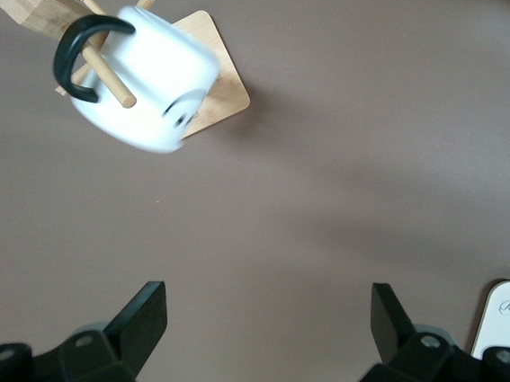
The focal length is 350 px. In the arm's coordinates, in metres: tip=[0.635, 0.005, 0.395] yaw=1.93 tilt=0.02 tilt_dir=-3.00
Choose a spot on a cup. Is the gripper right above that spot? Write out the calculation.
Cup: at (148, 82)
Going straight down, the gripper lands at: (283, 191)
Offset right in the picture ~ -0.092 m
Offset up in the picture ~ 0.123 m
Picture right, in the arm's axes = (cos(yaw), sin(yaw)) = (cos(1.93), sin(1.93)) = (-0.352, 0.936)
Picture up, in the arm's axes = (-sin(yaw), cos(yaw)) = (-0.936, -0.352)
Move = offset right * picture right + offset up * picture up = -0.092 * (-0.352, 0.936) + 0.123 * (-0.936, -0.352) = (-0.083, -0.129) m
Target = tip + move = (0.635, 0.005) + (-0.083, -0.129) = (0.552, -0.124) m
Distance to move = sqrt((-0.083)**2 + (-0.129)**2) = 0.153 m
Lined up (within 0.02 m)? 0.153 >= 0.02, so no
